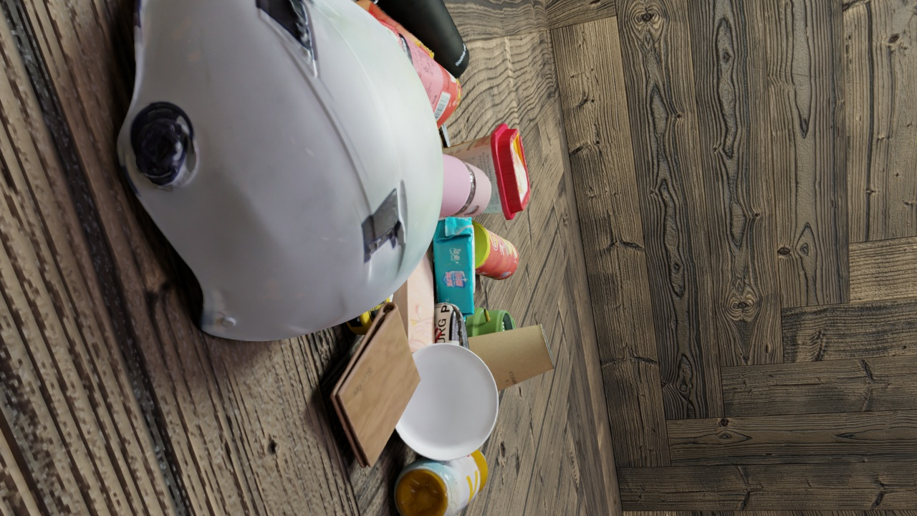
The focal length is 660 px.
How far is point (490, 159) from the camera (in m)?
0.829
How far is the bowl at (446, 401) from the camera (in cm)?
69.8
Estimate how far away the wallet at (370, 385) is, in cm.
59.0
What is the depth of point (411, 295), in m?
0.727
